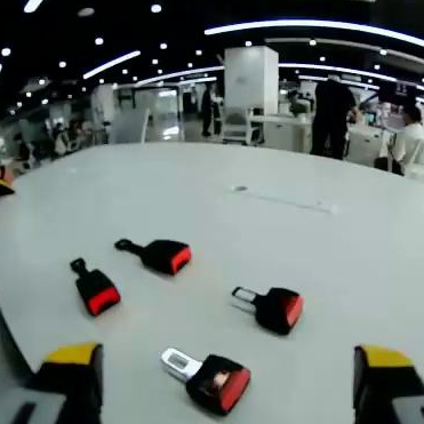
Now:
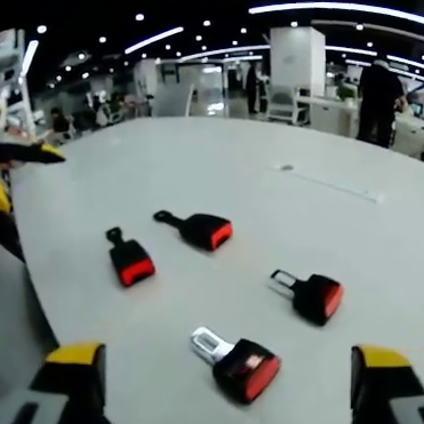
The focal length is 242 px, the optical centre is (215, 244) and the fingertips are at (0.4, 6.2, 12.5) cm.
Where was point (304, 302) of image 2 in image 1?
[266, 314]
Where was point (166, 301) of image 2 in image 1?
[134, 327]
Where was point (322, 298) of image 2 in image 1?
[283, 309]
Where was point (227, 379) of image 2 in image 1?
[201, 394]
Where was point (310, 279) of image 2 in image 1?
[269, 293]
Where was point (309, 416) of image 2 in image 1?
[285, 421]
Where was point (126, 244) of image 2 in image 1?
[90, 273]
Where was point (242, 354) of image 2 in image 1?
[212, 369]
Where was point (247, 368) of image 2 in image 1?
[218, 382]
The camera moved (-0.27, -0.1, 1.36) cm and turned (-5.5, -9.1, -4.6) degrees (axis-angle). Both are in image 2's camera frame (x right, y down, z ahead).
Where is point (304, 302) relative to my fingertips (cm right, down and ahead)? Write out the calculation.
Same point in image 1: (266, 314)
Lens distortion: small
With the camera's turn undone = (266, 314) rotated by (5.5, 9.1, 4.6) degrees = (301, 297)
Shift in y = 297 - 302 = -5 px, too small to triangulate
Depth by eye ≈ 24.2 cm
Right of the camera ≈ 9.5 cm
Down from the camera ≈ 6.2 cm
From the fingertips = (right, down, depth) - fingertips = (9.5, 6.2, 24.2) - (0.4, 6.2, 12.5) = (9.1, 0.0, 11.7) cm
Between the fingers? no
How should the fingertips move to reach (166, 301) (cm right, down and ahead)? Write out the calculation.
Same point in image 1: (134, 327)
Lens distortion: too large to triangulate
Depth by eye ≈ 28.2 cm
Right of the camera ≈ -6.0 cm
Down from the camera ≈ 6.8 cm
From the fingertips = (right, down, depth) - fingertips = (-6.0, 6.8, 28.2) - (0.4, 6.2, 12.5) = (-6.4, 0.6, 15.7) cm
Between the fingers? no
